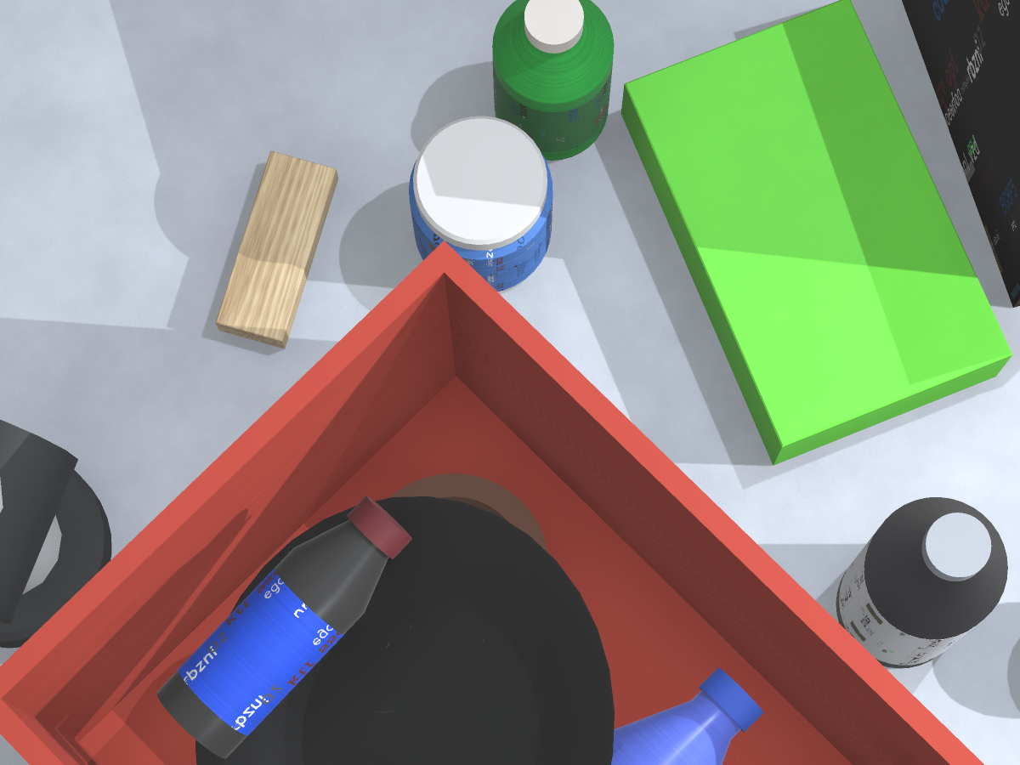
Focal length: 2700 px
What distance is there between point (386, 729) and the bottle located at (553, 72)? Round it.
Answer:
0.3 m
how far is it the box located at (813, 230) to the jar located at (484, 198)
Round it.
Answer:
0.2 m
Camera-to-jar located at (484, 198) range? Round it.
Answer:
1.4 m
How far into the scene is the box located at (813, 230), counting from the camera? Round it.
Answer:
1.4 m
Based on this photo, what's the distance between point (27, 314) and point (550, 682)? Round it.
Answer:
0.4 m
Point (386, 729) is how far from the camera? Round it.
Answer:
1.3 m
From this vantage point, how far off is the bottle located at (553, 72)? Round it.
Answer:
1.4 m
